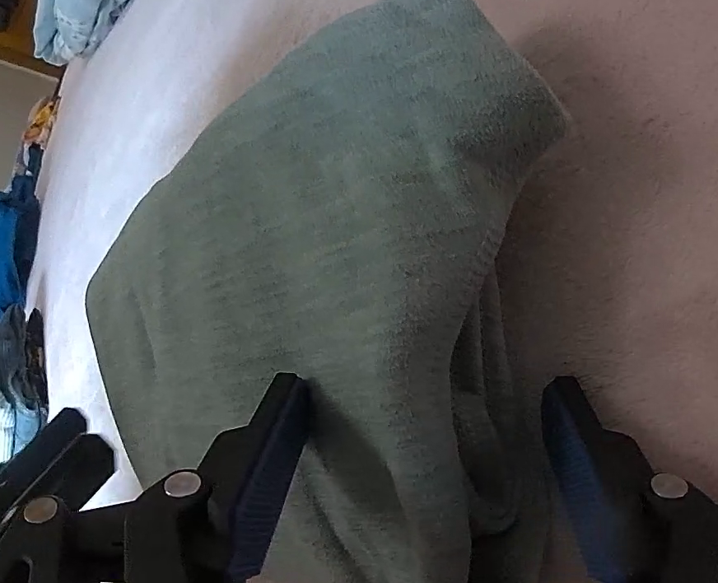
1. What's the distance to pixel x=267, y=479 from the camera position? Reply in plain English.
The camera sees pixel x=267, y=479 at a depth of 3.4 in.
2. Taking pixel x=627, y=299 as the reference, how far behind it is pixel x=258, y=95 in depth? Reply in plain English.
From the camera, pixel x=258, y=95 is more distant than pixel x=627, y=299 by 0.8 in.
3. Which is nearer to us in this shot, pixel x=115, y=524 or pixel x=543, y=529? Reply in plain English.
In the comparison between pixel x=115, y=524 and pixel x=543, y=529, the closer to the camera is pixel x=115, y=524.
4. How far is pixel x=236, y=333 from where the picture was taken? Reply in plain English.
The distance between the camera and pixel x=236, y=333 comes out to 5.1 in.
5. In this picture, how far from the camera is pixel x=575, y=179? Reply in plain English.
In camera coordinates, pixel x=575, y=179 has a depth of 4.6 in.
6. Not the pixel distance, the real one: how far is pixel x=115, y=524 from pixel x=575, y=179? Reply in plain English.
The straight-line distance between pixel x=115, y=524 and pixel x=575, y=179 is 4.9 in.
